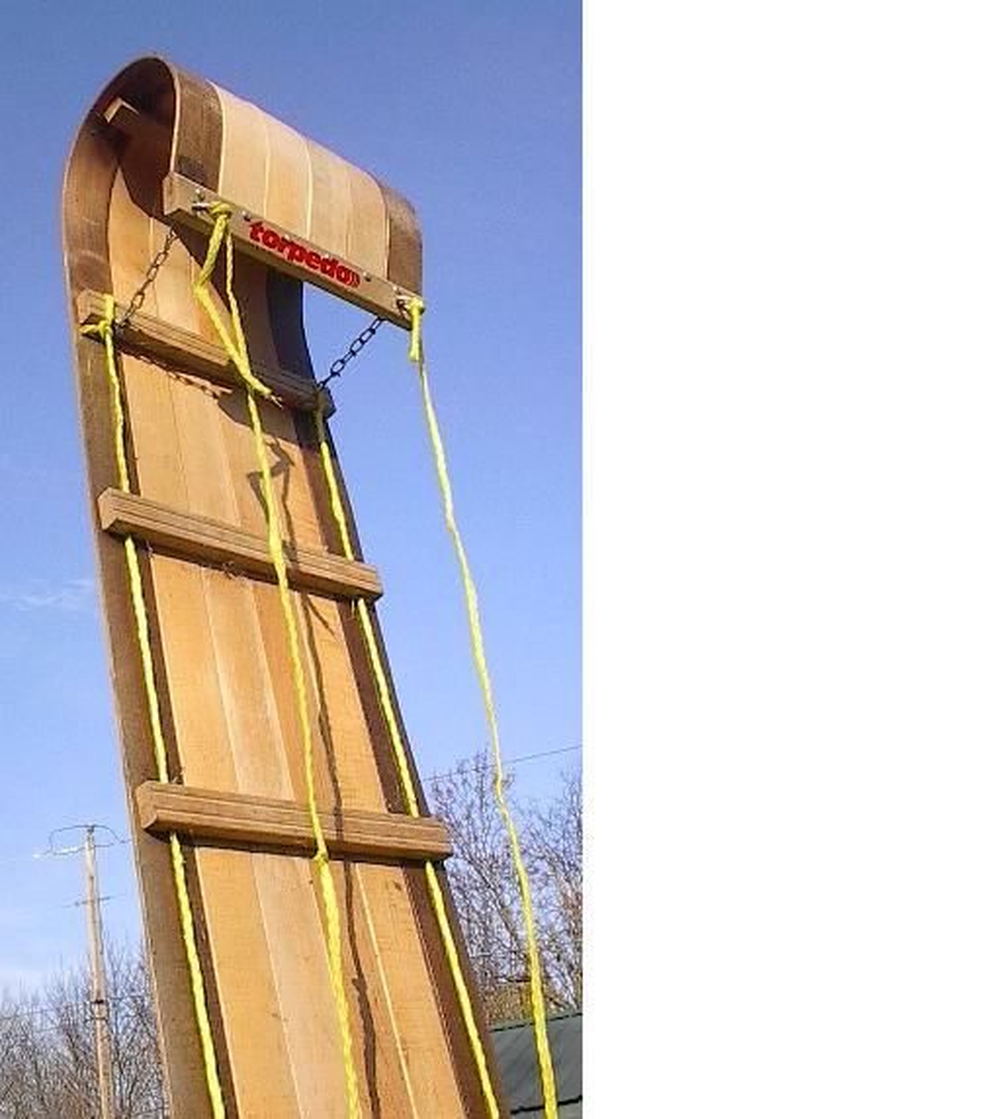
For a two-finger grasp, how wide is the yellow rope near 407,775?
around 0.01 m
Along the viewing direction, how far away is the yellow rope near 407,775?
around 2.92 m
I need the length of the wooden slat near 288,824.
around 0.39 m
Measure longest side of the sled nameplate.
around 0.38 m
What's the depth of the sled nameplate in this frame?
around 2.98 m
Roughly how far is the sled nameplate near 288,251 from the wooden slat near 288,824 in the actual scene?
around 0.82 m
